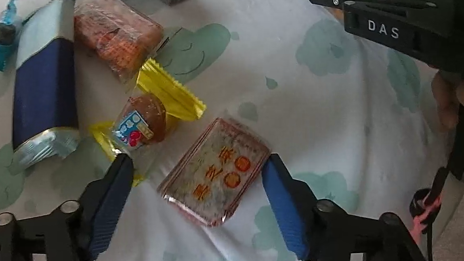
Give an estimate of the overall length of the red packet at column 208, row 182.
[A] 2.9 centimetres
[B] 4.7 centimetres
[B] 4.7 centimetres
